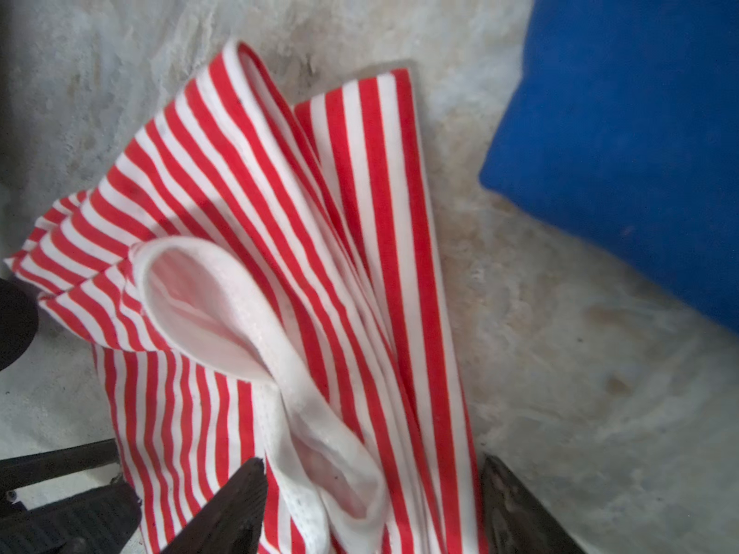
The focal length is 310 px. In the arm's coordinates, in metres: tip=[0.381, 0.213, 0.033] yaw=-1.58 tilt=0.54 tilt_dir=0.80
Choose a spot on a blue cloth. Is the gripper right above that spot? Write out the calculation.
Blue cloth: pixel (659, 141)
Spot straight below the gripper: (380, 446)
Error right in the picture ≈ 0.061 m
Error up in the picture ≈ 0.081 m
Picture right, in the arm's axes = (cos(yaw), sin(yaw)) = (cos(-1.58), sin(-1.58)) = (-0.009, -1.000)
Picture up, in the arm's axes = (-sin(yaw), cos(yaw)) = (1.000, -0.009)
Move = error right × picture right + error up × picture up = 0.061 × (-0.009, -1.000) + 0.081 × (1.000, -0.009) = (0.080, -0.062) m
Goal = tip + move = (0.381, 0.213) + (0.080, -0.062) = (0.461, 0.151) m
Length of the move = √(0.080² + (-0.062)²) = 0.101 m
Lined up (within 0.02 m)? 0.101 ≥ 0.02, so no
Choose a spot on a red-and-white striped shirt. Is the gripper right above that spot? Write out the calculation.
Red-and-white striped shirt: pixel (299, 187)
Spot straight below the gripper: (380, 446)
Error right in the picture ≈ -0.015 m
Error up in the picture ≈ 0.079 m
Picture right, in the arm's axes = (cos(yaw), sin(yaw)) = (cos(-1.58), sin(-1.58)) = (-0.009, -1.000)
Picture up, in the arm's axes = (-sin(yaw), cos(yaw)) = (1.000, -0.009)
Move = error right × picture right + error up × picture up = -0.015 × (-0.009, -1.000) + 0.079 × (1.000, -0.009) = (0.079, 0.014) m
Goal = tip + move = (0.381, 0.213) + (0.079, 0.014) = (0.460, 0.227) m
Length of the move = √(0.079² + 0.014²) = 0.080 m
Lined up (within 0.02 m)? 0.080 ≥ 0.02, so no
